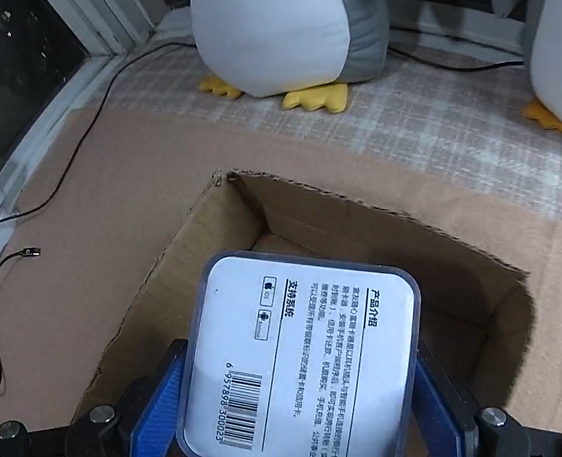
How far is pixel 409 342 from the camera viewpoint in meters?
0.089

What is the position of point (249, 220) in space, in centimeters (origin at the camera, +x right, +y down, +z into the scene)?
(-2.0, -0.5, 22.0)

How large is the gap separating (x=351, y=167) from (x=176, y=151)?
0.165 meters

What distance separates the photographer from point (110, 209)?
0.308 meters

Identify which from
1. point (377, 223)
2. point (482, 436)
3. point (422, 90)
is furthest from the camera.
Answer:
point (422, 90)

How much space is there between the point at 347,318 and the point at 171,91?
36.6 cm

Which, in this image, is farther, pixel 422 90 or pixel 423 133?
pixel 422 90

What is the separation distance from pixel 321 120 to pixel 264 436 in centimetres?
24.3

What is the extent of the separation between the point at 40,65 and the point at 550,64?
2.088 ft

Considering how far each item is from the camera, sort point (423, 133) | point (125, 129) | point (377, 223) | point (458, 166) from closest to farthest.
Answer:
point (377, 223) < point (458, 166) < point (423, 133) < point (125, 129)

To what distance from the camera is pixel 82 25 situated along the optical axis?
42.3 centimetres

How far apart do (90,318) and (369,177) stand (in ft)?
0.813

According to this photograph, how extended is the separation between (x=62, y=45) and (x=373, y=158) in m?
0.531

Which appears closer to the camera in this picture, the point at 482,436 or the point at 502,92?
the point at 482,436

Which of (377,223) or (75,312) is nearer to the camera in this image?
(377,223)

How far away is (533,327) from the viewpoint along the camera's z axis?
101 millimetres

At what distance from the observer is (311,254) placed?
21.4 cm

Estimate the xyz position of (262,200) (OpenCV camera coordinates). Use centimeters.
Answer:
(-1.1, -1.6, 20.6)

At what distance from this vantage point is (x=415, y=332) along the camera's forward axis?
90 millimetres

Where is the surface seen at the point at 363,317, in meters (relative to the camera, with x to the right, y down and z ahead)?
(0.023, 0.025, 0.093)

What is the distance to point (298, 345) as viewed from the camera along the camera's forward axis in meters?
0.092

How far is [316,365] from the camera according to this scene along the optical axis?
8.9 cm

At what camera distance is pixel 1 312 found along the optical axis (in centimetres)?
31.0
